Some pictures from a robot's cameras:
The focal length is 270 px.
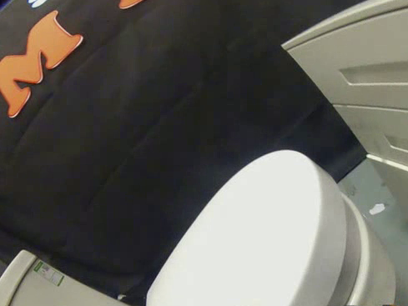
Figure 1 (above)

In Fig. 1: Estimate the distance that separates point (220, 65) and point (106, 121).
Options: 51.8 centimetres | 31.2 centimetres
31.2 centimetres
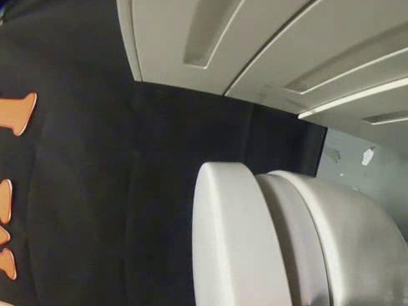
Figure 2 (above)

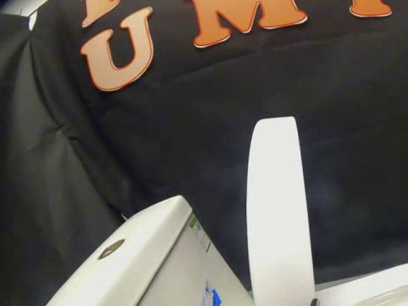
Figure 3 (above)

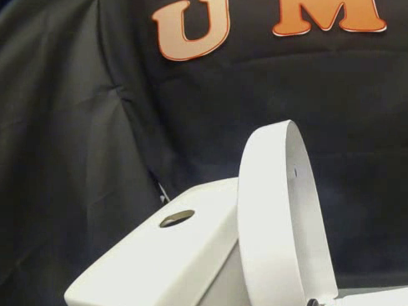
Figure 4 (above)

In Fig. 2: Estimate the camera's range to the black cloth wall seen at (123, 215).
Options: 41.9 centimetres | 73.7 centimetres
73.7 centimetres
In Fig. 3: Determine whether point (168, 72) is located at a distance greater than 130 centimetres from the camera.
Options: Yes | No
No
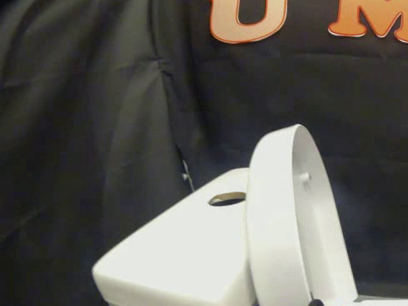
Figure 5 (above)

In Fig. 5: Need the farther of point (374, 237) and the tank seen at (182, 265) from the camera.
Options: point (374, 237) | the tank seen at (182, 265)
point (374, 237)
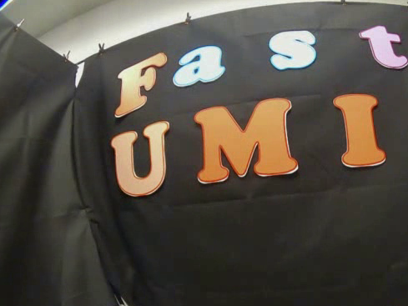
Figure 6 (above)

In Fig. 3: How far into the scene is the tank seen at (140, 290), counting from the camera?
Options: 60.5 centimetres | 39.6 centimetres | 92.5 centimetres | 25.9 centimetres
25.9 centimetres
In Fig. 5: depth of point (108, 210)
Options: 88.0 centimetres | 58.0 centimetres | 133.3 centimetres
88.0 centimetres
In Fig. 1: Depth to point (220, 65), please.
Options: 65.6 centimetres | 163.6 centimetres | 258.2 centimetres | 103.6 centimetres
65.6 centimetres
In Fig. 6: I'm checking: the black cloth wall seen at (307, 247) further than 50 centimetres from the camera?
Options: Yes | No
Yes
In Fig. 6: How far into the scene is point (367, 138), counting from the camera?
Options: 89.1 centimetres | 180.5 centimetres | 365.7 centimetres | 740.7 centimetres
89.1 centimetres
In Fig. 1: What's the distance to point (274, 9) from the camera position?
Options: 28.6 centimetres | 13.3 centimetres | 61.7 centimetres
61.7 centimetres
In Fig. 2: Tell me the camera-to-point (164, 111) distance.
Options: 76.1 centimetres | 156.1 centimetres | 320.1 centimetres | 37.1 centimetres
76.1 centimetres
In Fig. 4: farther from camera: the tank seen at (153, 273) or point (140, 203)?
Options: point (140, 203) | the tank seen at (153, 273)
point (140, 203)
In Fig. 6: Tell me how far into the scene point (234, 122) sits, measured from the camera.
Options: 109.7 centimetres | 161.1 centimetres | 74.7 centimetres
109.7 centimetres
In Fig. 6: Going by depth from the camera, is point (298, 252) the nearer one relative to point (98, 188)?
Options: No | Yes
Yes
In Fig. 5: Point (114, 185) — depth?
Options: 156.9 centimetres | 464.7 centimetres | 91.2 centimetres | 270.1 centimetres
91.2 centimetres
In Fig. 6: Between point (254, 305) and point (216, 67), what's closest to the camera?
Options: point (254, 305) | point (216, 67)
point (254, 305)
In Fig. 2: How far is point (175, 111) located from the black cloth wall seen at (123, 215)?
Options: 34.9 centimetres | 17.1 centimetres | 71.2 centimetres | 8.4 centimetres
34.9 centimetres
